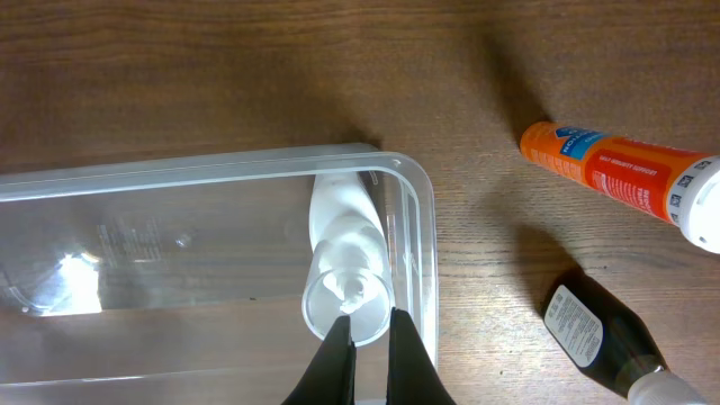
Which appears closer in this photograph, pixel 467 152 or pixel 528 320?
pixel 467 152

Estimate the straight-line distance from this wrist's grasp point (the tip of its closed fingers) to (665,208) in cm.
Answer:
12.0

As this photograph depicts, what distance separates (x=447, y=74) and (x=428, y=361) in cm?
20.1

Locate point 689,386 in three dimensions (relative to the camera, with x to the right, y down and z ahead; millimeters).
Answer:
(172, 96, 188)

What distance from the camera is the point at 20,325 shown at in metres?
0.29

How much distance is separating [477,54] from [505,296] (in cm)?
17.9

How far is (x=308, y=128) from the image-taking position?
24.0 cm

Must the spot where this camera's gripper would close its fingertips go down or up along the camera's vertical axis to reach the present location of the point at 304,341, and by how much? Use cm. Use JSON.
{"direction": "down", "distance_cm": 7.8}

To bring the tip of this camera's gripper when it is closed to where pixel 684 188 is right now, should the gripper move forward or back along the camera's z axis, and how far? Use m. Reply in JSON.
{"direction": "forward", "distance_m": 0.025}

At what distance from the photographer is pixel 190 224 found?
26.0 centimetres

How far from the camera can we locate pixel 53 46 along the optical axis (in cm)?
22.3

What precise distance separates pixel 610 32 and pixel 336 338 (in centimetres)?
25.5

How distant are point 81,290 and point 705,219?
36.6cm

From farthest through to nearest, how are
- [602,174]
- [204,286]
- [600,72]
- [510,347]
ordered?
[510,347] → [204,286] → [600,72] → [602,174]

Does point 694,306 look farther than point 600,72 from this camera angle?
Yes

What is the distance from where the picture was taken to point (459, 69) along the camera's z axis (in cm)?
22.9

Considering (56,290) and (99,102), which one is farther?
(56,290)

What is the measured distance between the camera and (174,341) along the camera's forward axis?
0.29 metres

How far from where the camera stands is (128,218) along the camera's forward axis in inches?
10.18

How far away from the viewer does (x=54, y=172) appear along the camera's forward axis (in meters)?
0.25

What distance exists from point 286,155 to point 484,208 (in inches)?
5.62

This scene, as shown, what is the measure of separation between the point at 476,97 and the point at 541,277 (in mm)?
147

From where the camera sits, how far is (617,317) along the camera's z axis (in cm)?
22.1

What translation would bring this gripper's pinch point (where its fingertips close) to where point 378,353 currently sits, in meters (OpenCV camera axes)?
(0.018, 0.090, 0.203)

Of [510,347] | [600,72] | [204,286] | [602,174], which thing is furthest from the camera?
[510,347]

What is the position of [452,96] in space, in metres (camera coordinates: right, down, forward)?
(0.062, -0.068, 0.234)

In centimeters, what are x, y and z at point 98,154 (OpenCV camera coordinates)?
(-17.4, -3.1, 24.4)
